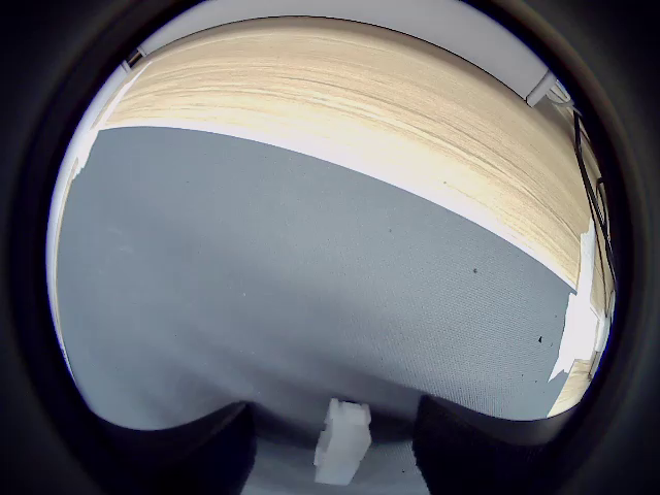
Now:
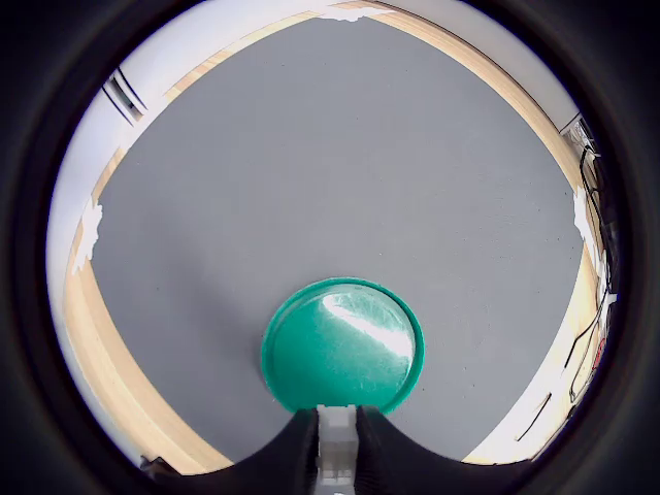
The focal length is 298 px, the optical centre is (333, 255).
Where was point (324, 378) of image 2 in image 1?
out of view
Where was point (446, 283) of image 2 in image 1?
out of view
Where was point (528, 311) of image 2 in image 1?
out of view
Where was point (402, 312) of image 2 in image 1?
out of view
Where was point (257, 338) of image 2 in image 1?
out of view
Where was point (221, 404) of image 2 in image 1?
out of view
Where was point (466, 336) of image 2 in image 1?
out of view
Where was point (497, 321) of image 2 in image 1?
out of view
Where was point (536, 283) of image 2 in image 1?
out of view
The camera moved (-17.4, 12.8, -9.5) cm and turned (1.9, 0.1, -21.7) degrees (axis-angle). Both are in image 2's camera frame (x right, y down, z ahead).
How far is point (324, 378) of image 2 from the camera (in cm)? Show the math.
In image 1: out of view, so can't triangulate
Estimated depth ≈ 14.3 cm
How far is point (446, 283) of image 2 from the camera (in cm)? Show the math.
In image 1: out of view, so can't triangulate
Estimated depth ≈ 15.6 cm
